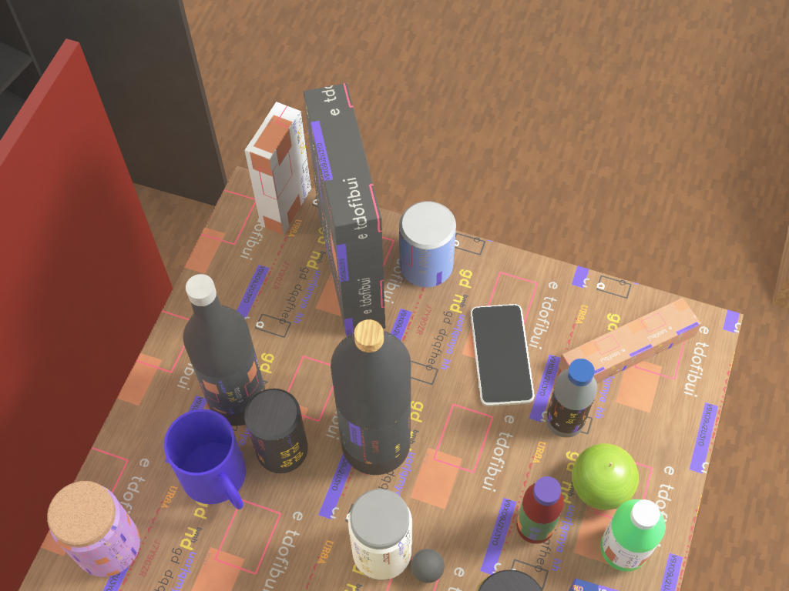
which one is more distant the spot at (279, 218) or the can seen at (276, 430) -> spot at (279, 218)
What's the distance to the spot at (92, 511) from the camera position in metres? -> 1.23
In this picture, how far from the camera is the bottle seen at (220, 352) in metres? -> 1.25
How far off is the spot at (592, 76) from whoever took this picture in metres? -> 2.86
